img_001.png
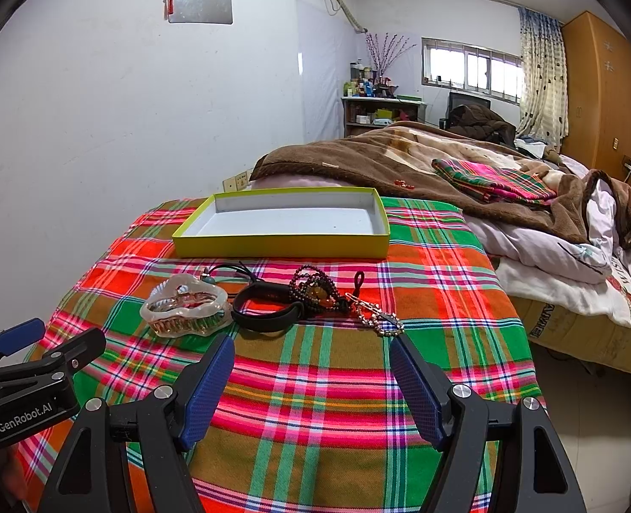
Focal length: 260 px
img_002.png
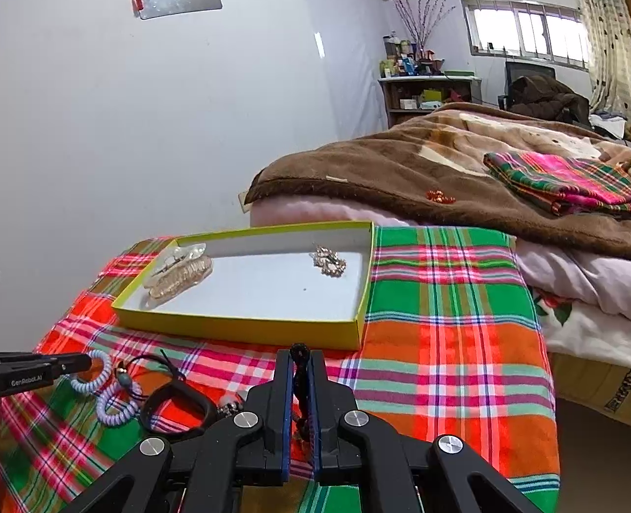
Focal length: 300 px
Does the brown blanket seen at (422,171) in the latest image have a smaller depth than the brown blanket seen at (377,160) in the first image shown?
Yep.
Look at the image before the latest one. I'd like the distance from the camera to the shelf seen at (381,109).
Around 214.1 cm.
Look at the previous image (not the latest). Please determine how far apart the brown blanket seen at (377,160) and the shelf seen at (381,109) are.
Around 188.0 cm.
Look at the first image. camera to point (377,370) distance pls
Around 18.5 cm.
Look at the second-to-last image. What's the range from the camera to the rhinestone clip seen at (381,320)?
Around 22.7 cm.
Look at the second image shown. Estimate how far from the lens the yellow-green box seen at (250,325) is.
Around 23.1 cm.
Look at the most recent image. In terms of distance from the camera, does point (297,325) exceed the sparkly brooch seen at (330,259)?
Nope.
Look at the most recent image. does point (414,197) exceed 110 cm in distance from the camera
Nope.
